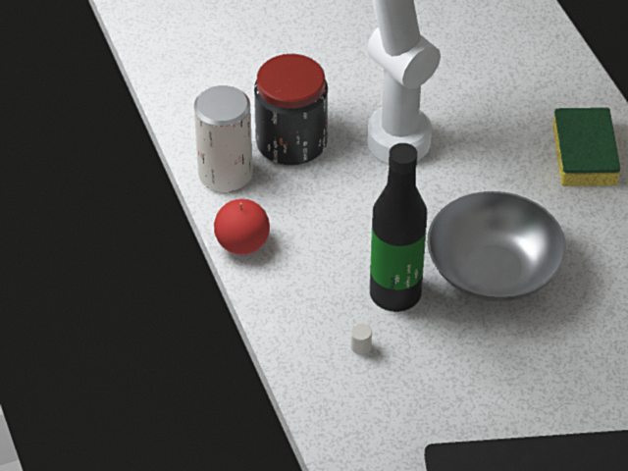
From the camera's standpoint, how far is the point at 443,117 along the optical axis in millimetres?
2320

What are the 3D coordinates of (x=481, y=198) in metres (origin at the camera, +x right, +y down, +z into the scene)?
(0.195, -0.043, 2.178)

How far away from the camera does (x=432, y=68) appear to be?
2.173 meters

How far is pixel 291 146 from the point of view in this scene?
2.234 meters

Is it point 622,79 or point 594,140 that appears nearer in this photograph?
point 594,140

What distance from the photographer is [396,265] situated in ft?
6.748

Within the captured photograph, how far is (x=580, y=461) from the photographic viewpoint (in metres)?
1.974

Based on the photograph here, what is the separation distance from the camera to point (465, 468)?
1.968 meters

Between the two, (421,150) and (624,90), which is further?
(624,90)

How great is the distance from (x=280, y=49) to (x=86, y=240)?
1117 mm

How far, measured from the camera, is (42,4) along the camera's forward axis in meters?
3.837

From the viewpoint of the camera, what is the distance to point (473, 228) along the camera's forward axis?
7.164 ft

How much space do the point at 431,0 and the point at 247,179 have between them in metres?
0.403

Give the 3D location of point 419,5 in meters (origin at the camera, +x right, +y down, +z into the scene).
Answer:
(0.138, -0.302, 2.453)

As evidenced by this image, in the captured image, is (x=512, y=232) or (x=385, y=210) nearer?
(x=385, y=210)

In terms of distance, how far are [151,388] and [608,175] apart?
120.9 centimetres

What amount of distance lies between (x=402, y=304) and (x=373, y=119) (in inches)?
10.69

